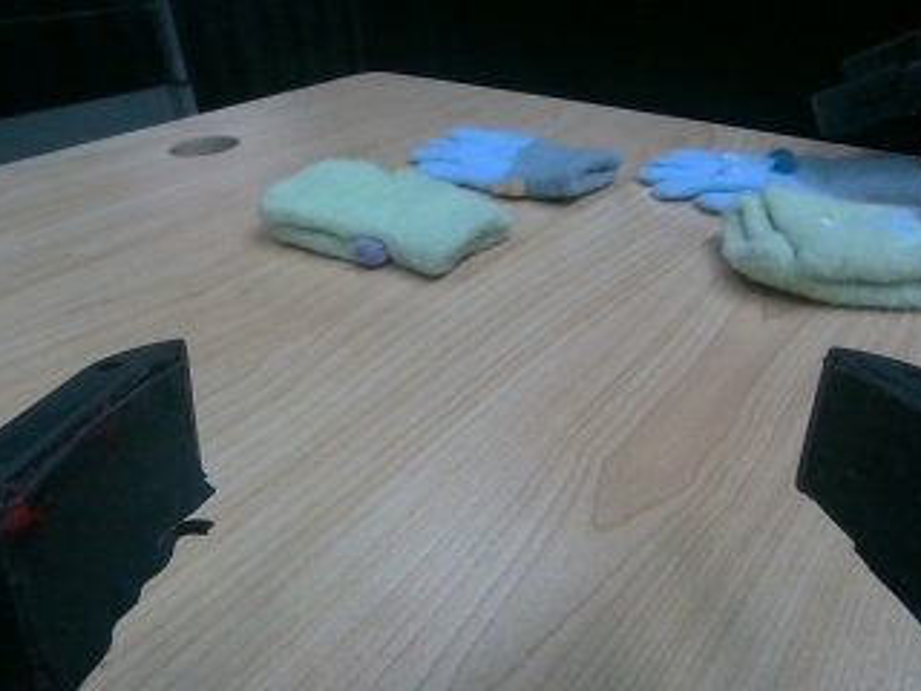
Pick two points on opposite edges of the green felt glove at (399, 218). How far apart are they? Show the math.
True size: about 11.7 cm
Opposite edges: (264, 198), (506, 235)
Size in pixels = sqrt((506 - 264)^2 + (235 - 198)^2) = 245 px
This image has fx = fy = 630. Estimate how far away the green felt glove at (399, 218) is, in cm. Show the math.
Distance = focal length * true size / size in pixels = 630 * 11.7 / 245 = 30.1 cm
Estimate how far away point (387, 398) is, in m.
0.208
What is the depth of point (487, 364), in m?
0.221
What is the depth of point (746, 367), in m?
0.215
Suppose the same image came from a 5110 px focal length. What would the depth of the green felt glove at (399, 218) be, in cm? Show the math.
Distance = focal length * true size / size in pixels = 5110 * 11.7 / 245 = 244.0 cm
